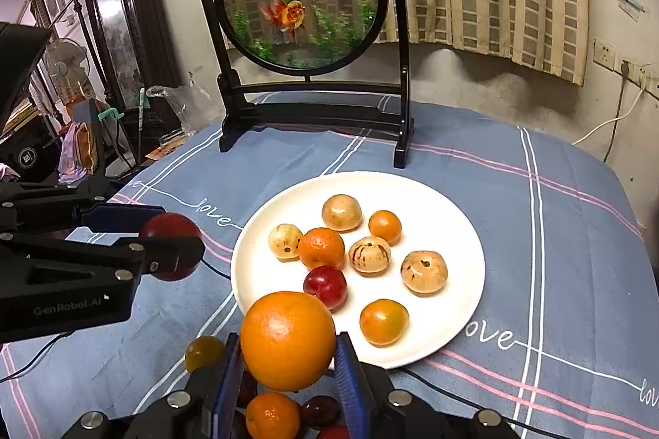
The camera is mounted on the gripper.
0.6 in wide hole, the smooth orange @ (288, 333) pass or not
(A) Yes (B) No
B
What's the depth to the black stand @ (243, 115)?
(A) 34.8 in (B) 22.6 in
B
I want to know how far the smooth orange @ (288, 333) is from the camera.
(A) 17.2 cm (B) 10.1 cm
B
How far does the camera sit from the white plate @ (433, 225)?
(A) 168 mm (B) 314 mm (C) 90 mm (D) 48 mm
B
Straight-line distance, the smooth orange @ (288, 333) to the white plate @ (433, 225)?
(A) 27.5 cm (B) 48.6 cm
A
